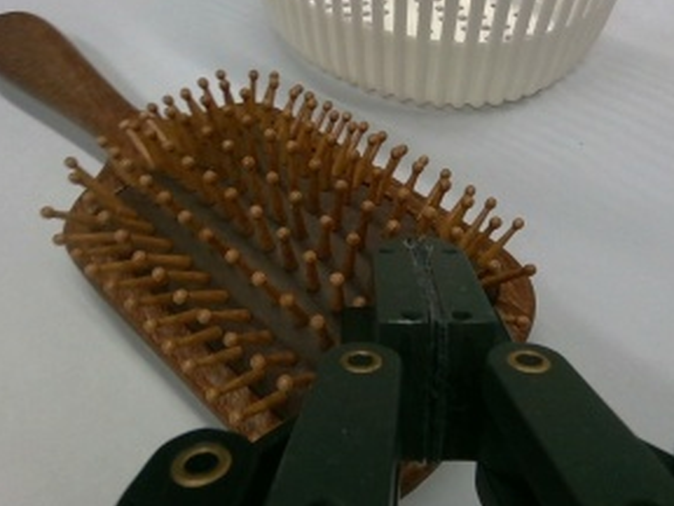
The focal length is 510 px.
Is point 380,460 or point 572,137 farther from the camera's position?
point 572,137

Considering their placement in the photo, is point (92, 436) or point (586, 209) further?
point (586, 209)

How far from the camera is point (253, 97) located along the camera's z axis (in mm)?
163

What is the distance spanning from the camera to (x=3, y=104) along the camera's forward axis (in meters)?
0.207

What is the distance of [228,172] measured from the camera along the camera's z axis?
0.482ft

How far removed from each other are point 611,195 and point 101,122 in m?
0.175

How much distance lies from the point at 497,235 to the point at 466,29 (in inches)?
2.57

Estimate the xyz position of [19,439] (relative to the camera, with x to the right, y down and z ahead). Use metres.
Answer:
(-0.079, 0.046, 0.132)

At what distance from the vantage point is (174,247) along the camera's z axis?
0.137 m

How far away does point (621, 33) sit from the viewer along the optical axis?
0.210 metres

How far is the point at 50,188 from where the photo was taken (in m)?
0.179

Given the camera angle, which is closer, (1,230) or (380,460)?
(380,460)

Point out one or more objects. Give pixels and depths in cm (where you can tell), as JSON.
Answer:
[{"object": "brush", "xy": [260, 272]}, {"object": "basket", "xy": [448, 26], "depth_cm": 15.6}]

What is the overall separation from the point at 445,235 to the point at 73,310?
108 mm

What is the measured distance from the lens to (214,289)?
0.125 m

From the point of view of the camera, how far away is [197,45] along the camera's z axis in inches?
8.73

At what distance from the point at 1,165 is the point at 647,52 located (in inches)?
10.01

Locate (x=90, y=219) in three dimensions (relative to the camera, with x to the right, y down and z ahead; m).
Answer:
(-0.068, -0.009, 0.144)
